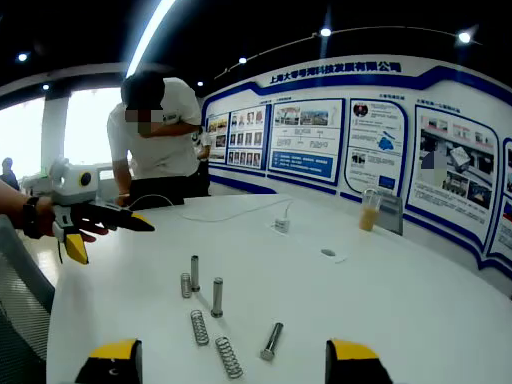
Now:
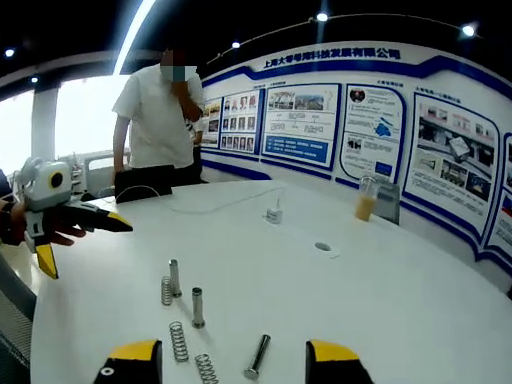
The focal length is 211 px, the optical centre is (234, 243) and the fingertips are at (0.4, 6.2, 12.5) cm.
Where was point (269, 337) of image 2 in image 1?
[282, 325]
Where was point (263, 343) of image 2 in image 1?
[276, 330]
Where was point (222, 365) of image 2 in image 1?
[239, 348]
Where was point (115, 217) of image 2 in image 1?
[138, 217]
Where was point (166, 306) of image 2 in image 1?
[186, 298]
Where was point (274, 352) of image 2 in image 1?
[287, 338]
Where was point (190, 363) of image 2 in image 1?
[210, 346]
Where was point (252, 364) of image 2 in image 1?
[267, 347]
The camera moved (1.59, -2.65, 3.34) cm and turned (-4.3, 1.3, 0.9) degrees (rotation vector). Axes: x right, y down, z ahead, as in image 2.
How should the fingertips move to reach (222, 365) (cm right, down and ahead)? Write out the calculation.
Same point in image 1: (239, 348)
Lens distortion: too large to triangulate
Depth by eye: about 20.3 cm
Right of the camera: about -1.3 cm
Down from the camera: about 13.3 cm
Offset = (right, down, depth) - fingertips = (-1.3, 13.3, 20.3) - (0.4, 6.2, 12.5) = (-1.7, 7.1, 7.8) cm
Between the fingers? no
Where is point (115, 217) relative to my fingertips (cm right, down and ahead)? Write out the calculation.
Same point in image 1: (138, 217)
Lens distortion: too large to triangulate
Depth by eye: about 28.8 cm
Right of the camera: about -18.5 cm
Down from the camera: about -4.1 cm
Offset = (right, down, depth) - fingertips = (-18.5, -4.1, 28.8) - (0.4, 6.2, 12.5) = (-18.9, -10.3, 16.3) cm
Between the fingers? no
